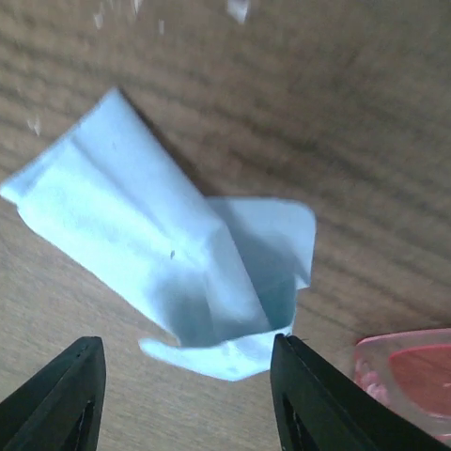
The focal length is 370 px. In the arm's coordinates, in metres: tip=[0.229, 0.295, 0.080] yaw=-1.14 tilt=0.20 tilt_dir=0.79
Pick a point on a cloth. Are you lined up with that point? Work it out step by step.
Cloth: at (163, 255)
Spot straight below the gripper: (197, 271)
Gap right in the picture ≈ -0.015 m
Gap up in the picture ≈ 0.006 m
Picture right, in the arm's axes = (cos(yaw), sin(yaw)) = (cos(-1.14), sin(-1.14)) = (0.418, -0.909)
Picture up, in the arm's axes = (-sin(yaw), cos(yaw)) = (0.909, 0.418)
Move = gap right * picture right + gap up * picture up = -0.015 * (0.418, -0.909) + 0.006 * (0.909, 0.418) = (-0.001, 0.016) m
Target = tip + move = (0.229, 0.295) + (-0.001, 0.016) = (0.228, 0.311) m
Distance to move = sqrt((-0.001)^2 + 0.016^2) = 0.016 m
Lined up (within 0.02 m)? 0.016 < 0.02, so yes
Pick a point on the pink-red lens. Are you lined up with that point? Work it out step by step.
Pink-red lens: at (418, 377)
Spot straight below the gripper: (197, 271)
Gap right in the picture ≈ 0.102 m
Gap up in the picture ≈ -0.053 m
Picture right, in the arm's axes = (cos(yaw), sin(yaw)) = (cos(-1.14), sin(-1.14)) = (0.418, -0.909)
Picture up, in the arm's axes = (-sin(yaw), cos(yaw)) = (0.909, 0.418)
Move = gap right * picture right + gap up * picture up = 0.102 * (0.418, -0.909) + (-0.053) * (0.909, 0.418) = (-0.006, -0.115) m
Target = tip + move = (0.229, 0.295) + (-0.006, -0.115) = (0.223, 0.180) m
Distance to move = sqrt((-0.006)^2 + (-0.115)^2) = 0.115 m
Lined up (within 0.02 m)? 0.115 >= 0.02, so no
